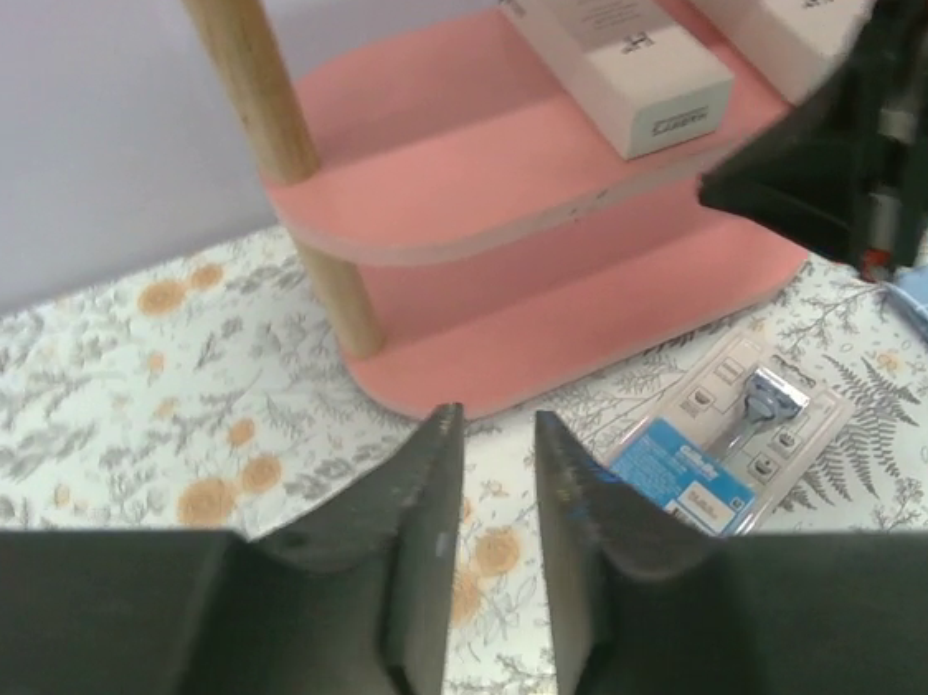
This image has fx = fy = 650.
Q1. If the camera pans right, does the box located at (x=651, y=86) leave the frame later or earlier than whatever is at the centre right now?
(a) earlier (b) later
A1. b

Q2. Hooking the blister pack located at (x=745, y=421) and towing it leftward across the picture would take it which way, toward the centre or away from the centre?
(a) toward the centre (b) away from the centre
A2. a

